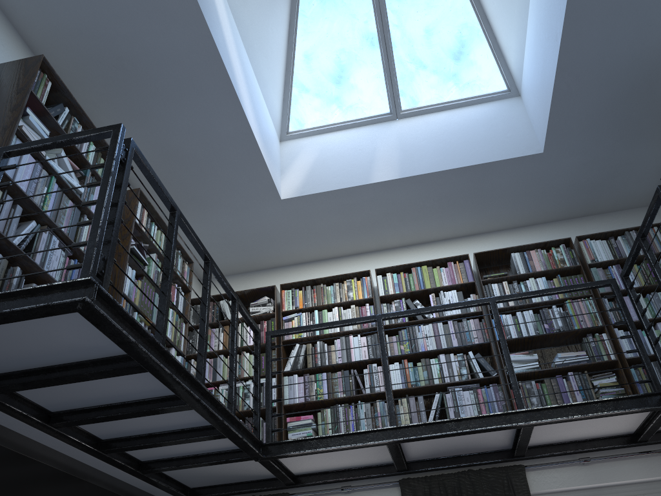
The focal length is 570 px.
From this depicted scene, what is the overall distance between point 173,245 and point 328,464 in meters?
2.35

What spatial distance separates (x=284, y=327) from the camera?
5.12 metres

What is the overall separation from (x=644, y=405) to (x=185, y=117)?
3.60 metres

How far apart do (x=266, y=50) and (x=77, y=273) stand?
2.46 metres

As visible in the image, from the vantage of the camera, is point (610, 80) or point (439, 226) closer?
point (610, 80)

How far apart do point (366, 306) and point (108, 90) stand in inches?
107

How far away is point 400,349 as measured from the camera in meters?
4.79

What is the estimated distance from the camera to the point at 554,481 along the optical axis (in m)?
4.24

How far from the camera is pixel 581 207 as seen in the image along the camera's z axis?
5357 mm

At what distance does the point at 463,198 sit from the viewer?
16.8 ft

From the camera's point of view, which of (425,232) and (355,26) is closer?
(355,26)

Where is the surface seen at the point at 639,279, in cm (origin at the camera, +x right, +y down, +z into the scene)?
(256, 45, 473)

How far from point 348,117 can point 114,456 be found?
132 inches

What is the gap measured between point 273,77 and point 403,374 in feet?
8.97

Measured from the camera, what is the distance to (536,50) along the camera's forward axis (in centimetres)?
442

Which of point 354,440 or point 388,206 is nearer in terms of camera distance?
point 354,440

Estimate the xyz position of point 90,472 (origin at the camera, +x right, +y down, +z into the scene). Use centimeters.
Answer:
(-154, 158, 365)

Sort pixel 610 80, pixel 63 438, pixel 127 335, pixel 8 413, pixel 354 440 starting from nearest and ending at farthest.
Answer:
pixel 127 335, pixel 8 413, pixel 63 438, pixel 354 440, pixel 610 80

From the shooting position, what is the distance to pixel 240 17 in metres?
4.36

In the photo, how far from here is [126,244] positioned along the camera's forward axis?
3.85m

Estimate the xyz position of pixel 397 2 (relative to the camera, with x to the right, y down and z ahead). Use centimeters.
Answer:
(57, -188, 483)

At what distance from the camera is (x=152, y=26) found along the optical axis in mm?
3528

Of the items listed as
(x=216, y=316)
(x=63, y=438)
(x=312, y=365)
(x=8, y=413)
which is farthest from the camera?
(x=216, y=316)
